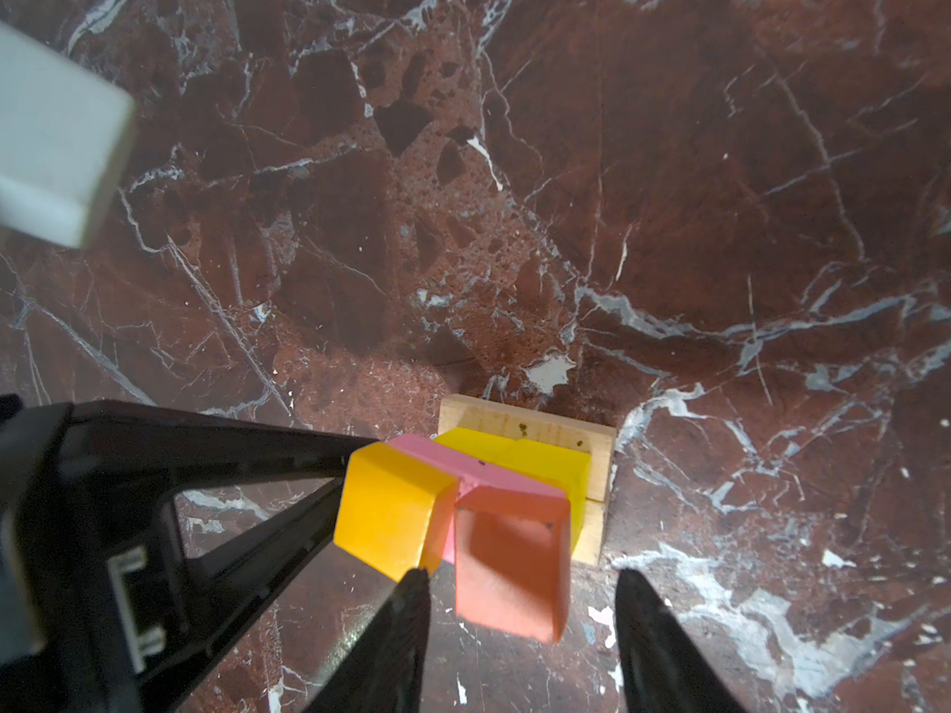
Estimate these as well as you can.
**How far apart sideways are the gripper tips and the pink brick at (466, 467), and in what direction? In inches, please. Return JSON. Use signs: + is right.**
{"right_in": -0.6}

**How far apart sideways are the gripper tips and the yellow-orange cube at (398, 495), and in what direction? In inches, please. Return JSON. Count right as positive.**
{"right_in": -1.3}

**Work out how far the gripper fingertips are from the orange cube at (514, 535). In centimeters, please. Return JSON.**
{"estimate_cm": 1.2}

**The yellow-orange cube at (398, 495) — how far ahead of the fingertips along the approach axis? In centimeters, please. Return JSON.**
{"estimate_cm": 2.4}

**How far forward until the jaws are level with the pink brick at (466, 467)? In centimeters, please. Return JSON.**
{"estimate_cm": 3.7}

